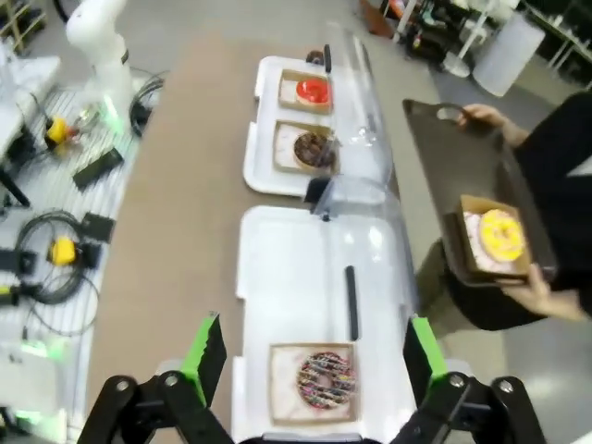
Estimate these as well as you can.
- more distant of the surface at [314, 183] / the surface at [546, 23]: the surface at [546, 23]
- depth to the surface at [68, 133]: 30.8 inches
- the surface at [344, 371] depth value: 19.6 inches
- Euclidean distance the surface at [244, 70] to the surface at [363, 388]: 32.1 inches
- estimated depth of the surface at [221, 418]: 18.4 inches
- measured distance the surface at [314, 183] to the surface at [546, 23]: 135.6 inches
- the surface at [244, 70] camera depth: 33.2 inches
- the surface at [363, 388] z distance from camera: 20.4 inches
